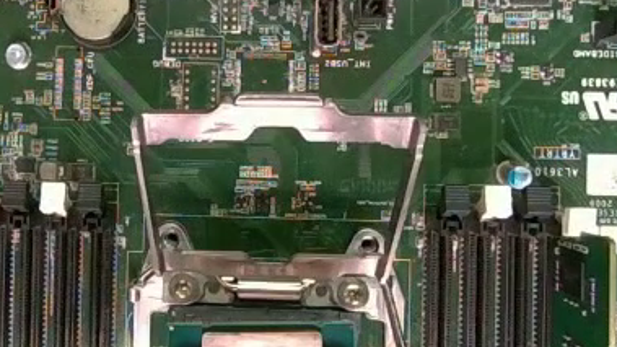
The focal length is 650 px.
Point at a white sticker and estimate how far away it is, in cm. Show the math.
Location: (611, 171)
Endpoints: (611, 155), (611, 196)
Span in pixels = 196 - 155 = 41 px
Actual span ~ 1.1 cm
Depth = focal length * actual span / span in pixels = 650 * 1.1 / 41 = 17.4 cm
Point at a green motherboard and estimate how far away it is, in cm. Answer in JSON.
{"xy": [552, 54], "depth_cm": 17.9}
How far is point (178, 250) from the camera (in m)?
0.183
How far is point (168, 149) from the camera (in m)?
0.186
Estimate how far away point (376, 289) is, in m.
0.176
